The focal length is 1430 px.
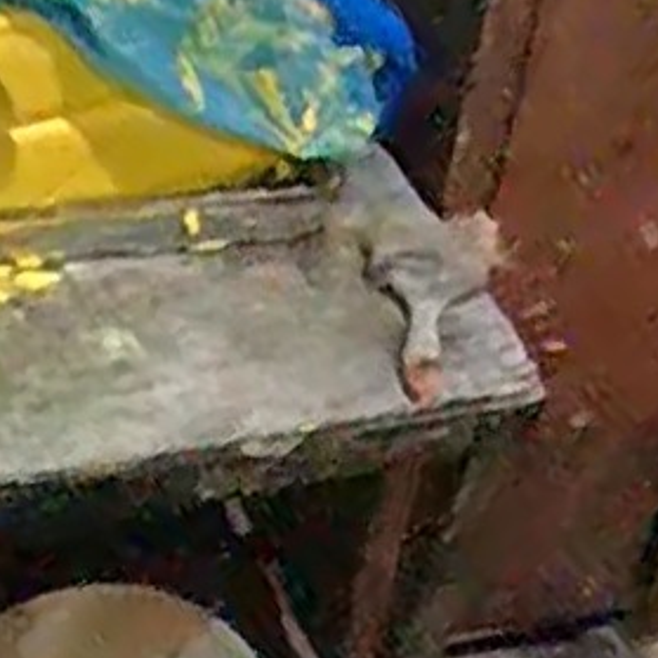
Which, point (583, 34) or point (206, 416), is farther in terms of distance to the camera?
point (583, 34)

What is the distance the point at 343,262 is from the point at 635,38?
305 mm

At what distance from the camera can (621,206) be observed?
1.346 m

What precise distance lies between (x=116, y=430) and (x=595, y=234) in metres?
0.553

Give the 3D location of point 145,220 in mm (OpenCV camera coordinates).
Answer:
(-149, -88, 1154)

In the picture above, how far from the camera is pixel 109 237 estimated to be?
1148 mm

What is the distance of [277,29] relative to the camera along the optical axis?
1104 millimetres

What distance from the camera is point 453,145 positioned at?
4.037 ft

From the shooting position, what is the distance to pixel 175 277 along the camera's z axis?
3.764ft

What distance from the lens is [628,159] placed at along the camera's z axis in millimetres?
1302

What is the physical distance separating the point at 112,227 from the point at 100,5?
0.595 ft

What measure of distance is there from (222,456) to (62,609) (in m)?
0.350

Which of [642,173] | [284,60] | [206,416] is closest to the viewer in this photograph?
[206,416]

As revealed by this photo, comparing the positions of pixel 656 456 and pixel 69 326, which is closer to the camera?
pixel 69 326

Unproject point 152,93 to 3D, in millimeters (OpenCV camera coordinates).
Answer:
(-136, -180, 1098)

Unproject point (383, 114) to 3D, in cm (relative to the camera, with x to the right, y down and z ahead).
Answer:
(4.3, -17.3, 116.9)

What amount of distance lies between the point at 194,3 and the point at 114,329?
0.250m

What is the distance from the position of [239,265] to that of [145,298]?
10.1cm

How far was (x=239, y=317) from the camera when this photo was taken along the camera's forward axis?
3.704 ft

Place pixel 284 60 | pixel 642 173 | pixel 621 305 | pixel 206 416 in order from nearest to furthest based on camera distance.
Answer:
pixel 206 416, pixel 284 60, pixel 642 173, pixel 621 305

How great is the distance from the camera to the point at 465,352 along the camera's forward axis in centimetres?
109.1

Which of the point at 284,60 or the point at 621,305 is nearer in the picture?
the point at 284,60

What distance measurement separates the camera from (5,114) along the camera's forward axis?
3.594ft
